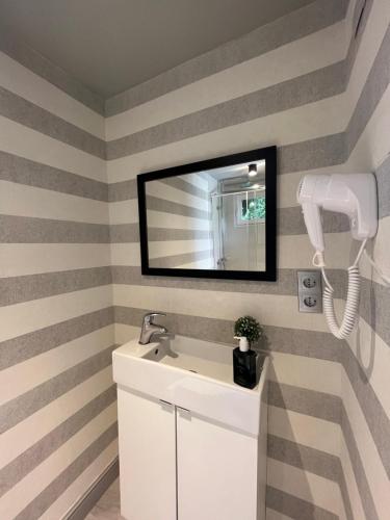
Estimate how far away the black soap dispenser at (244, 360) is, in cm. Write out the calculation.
Endpoints: (244, 337), (244, 387)
True size ≈ 20.1 cm
Size in pixels = 387 − 337 = 50 px
Focal length ≈ 220 px
Distance from the camera = focal length × true size ÷ size in pixels = 220 × 20.1 ÷ 50 = 88.4 cm
